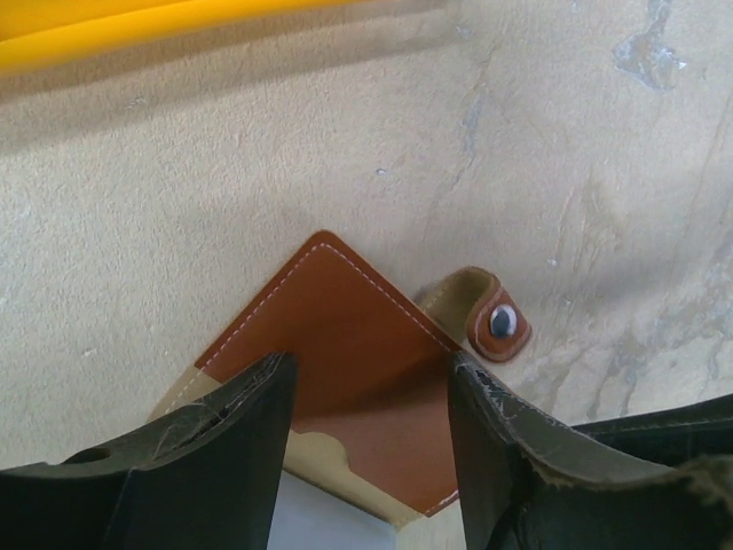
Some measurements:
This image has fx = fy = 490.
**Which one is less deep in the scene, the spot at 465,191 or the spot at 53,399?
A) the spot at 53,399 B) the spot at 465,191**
A) the spot at 53,399

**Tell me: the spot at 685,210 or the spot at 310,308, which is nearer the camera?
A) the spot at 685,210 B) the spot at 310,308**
B) the spot at 310,308

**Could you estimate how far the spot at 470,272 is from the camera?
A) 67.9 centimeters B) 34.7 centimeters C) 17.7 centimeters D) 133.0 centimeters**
C) 17.7 centimeters

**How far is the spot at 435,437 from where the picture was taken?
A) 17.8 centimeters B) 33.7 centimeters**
A) 17.8 centimeters

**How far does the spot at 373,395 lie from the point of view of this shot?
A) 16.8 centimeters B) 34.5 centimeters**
A) 16.8 centimeters

